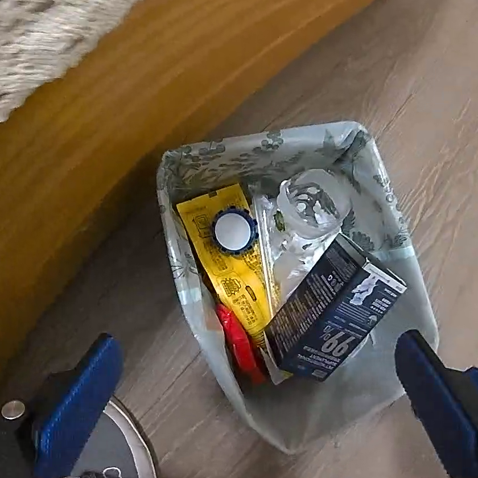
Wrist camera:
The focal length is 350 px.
### If the robot was trying to centre the bin at (415,307), did its aim overshoot to the right?
no

### Should the operator aim the camera further right or left to push the bin at (415,307) out of the frame sooner?
left

### If someone claimed the bin at (415,307) is larger than the blue-rimmed cap at (233,231), would they be in error?
no

